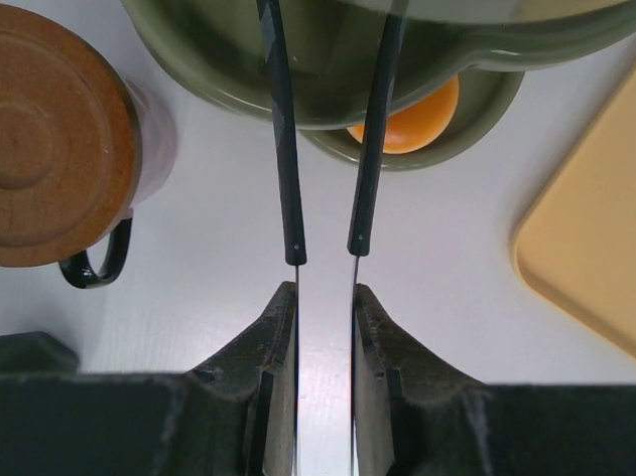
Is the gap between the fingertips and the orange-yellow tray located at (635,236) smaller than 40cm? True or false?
true

